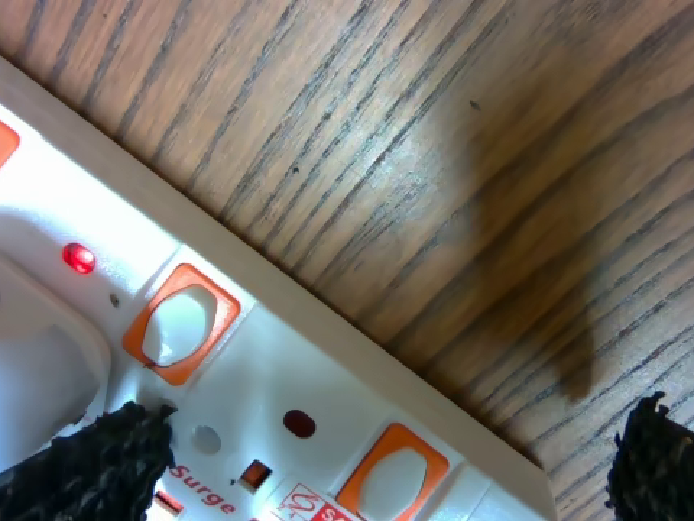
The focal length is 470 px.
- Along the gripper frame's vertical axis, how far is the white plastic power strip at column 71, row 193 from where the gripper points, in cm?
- The gripper's vertical error to the white plastic power strip at column 71, row 193, expressed in its own frame, is 4.4 cm up.
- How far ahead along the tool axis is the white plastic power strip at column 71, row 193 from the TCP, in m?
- Measured along the approach axis, the fingertips are short of the white plastic power strip at column 71, row 193 by 0.018 m.
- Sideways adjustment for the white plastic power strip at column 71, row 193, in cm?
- With respect to the gripper tips, the lateral displacement of the white plastic power strip at column 71, row 193 is 6.5 cm to the left.
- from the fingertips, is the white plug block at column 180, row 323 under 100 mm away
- yes
